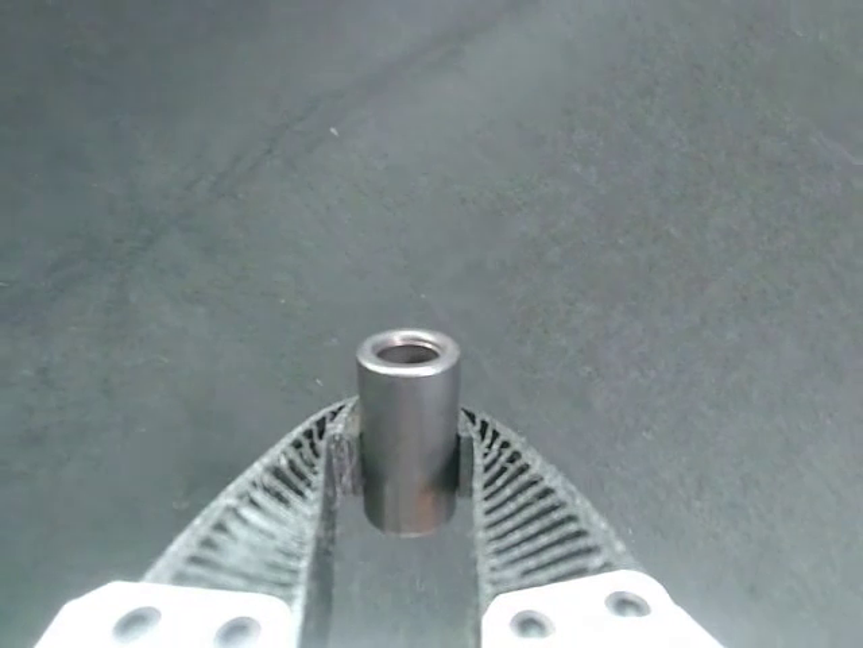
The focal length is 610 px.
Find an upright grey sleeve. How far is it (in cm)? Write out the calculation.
Pixel: (407, 407)
Edges: (362, 432), (457, 432)
Size in pixels = 457 - 362 = 95 px
True size: about 1.9 cm
Depth = focal length * true size / size in pixels = 610 * 1.9 / 95 = 12.2 cm
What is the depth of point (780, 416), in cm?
21.7
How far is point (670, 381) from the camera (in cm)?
22.0
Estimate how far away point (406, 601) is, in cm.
19.2
